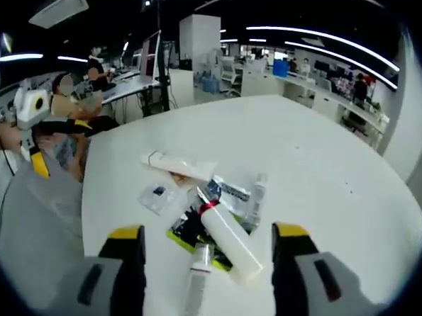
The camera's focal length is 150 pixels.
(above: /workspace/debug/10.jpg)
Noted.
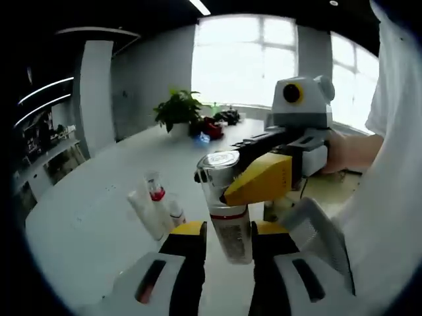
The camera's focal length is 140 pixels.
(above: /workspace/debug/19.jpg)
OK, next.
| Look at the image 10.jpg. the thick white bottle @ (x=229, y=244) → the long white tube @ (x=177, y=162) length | 0.20 m |
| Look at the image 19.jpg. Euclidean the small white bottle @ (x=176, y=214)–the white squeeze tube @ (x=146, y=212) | 0.07 m |
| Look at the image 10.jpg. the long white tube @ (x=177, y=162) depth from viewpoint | 0.31 m |
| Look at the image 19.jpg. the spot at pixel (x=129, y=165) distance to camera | 0.62 m |
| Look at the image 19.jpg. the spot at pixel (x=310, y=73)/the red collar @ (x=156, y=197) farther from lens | the spot at pixel (x=310, y=73) |
